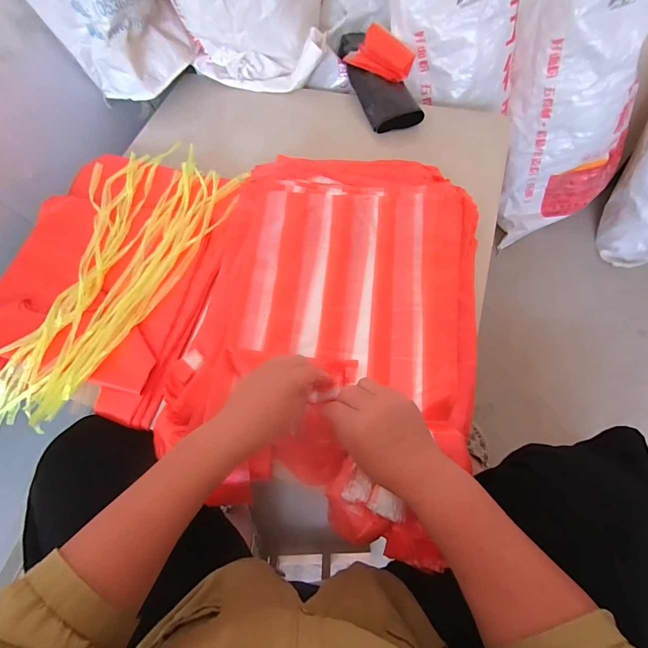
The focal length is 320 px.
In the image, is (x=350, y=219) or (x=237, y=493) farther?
(x=350, y=219)

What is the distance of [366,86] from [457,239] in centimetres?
44.6

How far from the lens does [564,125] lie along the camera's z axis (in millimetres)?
772

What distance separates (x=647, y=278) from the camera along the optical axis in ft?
3.207

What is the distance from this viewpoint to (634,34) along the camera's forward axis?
63.3 centimetres

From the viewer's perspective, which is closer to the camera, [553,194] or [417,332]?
[417,332]

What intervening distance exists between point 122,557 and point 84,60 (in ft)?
2.994

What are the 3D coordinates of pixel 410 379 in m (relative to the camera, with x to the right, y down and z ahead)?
(0.112, 0.072, 0.416)

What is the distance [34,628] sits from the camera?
221 millimetres

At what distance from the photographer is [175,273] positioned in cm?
55.7

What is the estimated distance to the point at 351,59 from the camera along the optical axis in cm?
70.1

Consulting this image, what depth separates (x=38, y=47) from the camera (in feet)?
2.045

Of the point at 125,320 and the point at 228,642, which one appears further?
the point at 125,320

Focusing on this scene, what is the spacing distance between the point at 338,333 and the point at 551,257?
926mm

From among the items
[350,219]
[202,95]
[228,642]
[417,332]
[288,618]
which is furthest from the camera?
[202,95]

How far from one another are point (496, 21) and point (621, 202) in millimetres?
634

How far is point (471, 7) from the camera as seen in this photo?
0.629 metres

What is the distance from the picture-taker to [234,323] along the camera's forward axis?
46.6cm

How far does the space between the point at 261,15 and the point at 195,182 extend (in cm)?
40.0

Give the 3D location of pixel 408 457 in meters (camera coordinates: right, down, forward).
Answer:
(0.079, 0.125, 0.301)

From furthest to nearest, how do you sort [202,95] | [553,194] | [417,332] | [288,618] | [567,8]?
[553,194], [202,95], [567,8], [417,332], [288,618]

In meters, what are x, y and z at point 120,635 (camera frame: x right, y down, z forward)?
(-0.169, 0.258, 0.266)

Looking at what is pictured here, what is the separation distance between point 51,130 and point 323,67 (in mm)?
609
